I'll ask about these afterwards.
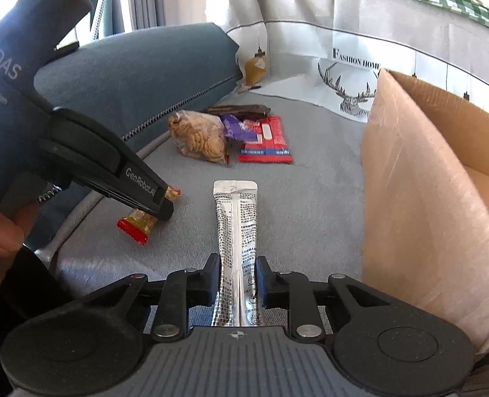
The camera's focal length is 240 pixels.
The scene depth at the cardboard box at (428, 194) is 3.7 inches.
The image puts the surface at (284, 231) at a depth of 8.5 inches.
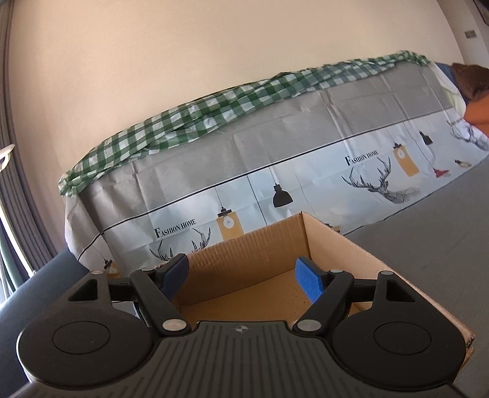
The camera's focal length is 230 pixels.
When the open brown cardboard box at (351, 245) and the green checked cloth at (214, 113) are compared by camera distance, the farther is the green checked cloth.
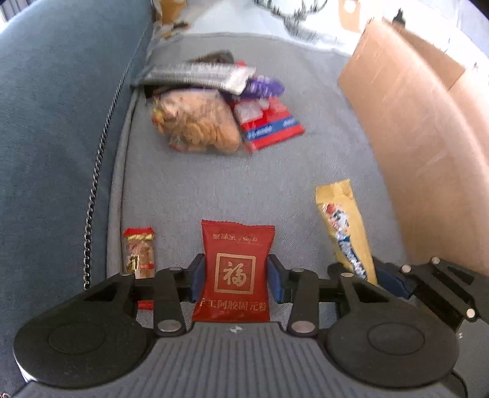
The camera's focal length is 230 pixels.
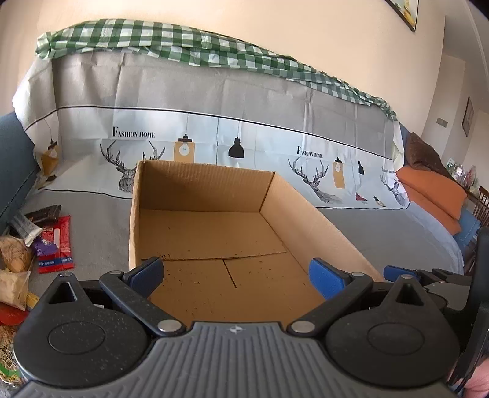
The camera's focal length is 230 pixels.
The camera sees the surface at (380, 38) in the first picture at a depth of 16.9 inches.
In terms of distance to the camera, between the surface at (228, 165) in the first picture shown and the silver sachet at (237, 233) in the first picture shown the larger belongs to the surface at (228, 165) in the first picture shown.
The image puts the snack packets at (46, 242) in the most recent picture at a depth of 9.9 inches.
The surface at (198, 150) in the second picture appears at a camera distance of 25.8 inches.
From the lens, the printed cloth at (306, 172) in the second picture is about 25.9 inches away.
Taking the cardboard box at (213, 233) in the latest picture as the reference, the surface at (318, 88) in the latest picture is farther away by 13.9 inches.
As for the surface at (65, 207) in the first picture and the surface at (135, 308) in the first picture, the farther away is the surface at (65, 207) in the first picture.
